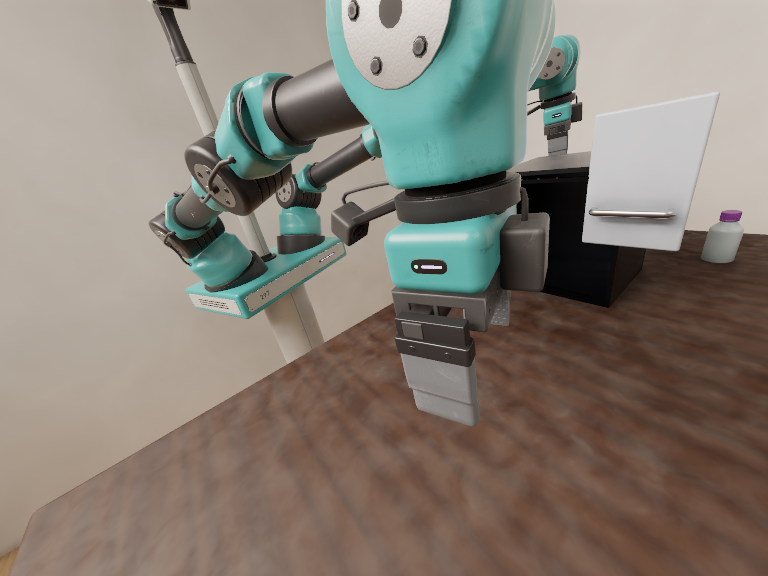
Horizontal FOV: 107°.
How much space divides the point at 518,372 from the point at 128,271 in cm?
141.4

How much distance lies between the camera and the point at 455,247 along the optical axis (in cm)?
13.0

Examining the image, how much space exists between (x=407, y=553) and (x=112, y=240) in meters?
1.395

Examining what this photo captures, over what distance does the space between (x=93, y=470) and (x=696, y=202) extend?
2.586 meters

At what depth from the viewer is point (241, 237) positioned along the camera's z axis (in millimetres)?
1356

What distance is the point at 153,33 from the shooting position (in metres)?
1.027

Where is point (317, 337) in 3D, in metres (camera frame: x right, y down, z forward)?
(-0.262, 0.195, 1.131)

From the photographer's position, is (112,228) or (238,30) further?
(238,30)

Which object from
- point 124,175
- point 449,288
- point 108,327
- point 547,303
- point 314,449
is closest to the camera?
point 449,288

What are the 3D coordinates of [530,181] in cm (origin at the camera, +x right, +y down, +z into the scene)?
(28.5, -20.7, 55.8)

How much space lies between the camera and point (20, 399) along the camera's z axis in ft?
3.394

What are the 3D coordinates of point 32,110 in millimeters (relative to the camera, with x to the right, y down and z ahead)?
(-1108, -560, 905)

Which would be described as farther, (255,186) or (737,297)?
(737,297)

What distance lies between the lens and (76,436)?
1.154 m

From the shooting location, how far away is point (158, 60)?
3.447 feet

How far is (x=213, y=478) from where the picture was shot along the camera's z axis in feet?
1.292

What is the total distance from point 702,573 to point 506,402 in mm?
207

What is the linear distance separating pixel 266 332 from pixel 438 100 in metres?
1.596

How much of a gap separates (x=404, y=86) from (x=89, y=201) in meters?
1.415

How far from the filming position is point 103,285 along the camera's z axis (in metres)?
1.100

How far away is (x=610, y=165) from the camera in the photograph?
454 millimetres

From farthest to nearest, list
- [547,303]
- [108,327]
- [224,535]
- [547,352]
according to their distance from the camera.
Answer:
[108,327], [547,303], [547,352], [224,535]
